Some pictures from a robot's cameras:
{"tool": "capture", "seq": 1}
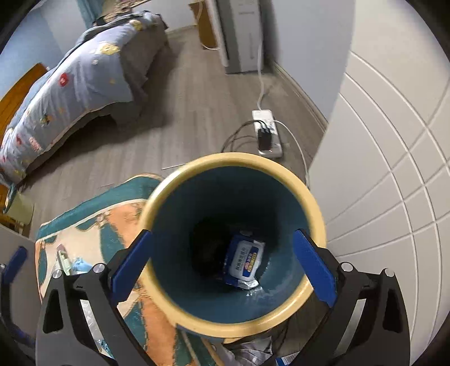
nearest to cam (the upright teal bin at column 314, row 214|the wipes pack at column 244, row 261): the upright teal bin
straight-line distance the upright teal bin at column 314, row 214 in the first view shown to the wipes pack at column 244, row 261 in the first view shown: 24.8 cm
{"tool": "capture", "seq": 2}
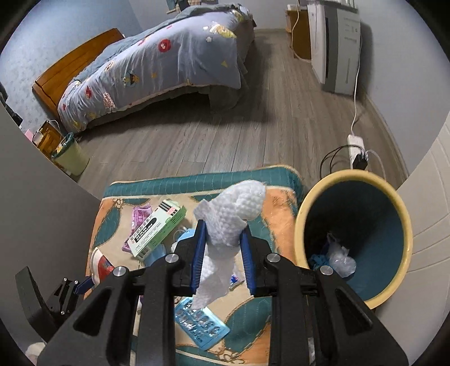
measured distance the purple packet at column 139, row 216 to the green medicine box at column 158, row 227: 8.9 cm
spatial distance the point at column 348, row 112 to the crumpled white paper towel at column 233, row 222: 97.7 cm
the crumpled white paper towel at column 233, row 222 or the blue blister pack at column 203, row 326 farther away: the blue blister pack
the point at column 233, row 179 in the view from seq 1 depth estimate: 29.0 cm
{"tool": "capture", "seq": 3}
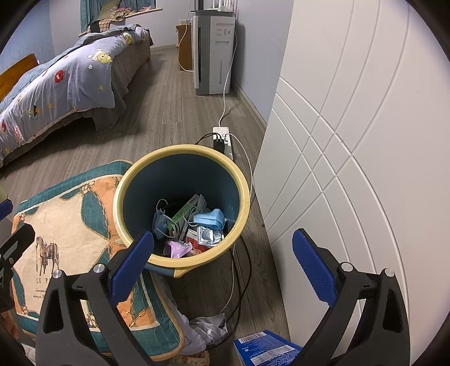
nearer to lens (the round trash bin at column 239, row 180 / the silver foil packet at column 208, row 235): the round trash bin
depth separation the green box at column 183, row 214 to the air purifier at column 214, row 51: 38.3 cm
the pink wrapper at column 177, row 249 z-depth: 36.0 cm
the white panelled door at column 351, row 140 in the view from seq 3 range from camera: 17.7 cm
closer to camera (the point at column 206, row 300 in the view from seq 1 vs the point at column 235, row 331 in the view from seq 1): the point at column 235, row 331 in the view from seq 1
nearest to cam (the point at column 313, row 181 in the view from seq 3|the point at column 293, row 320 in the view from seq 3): the point at column 313, row 181 in the view from seq 3
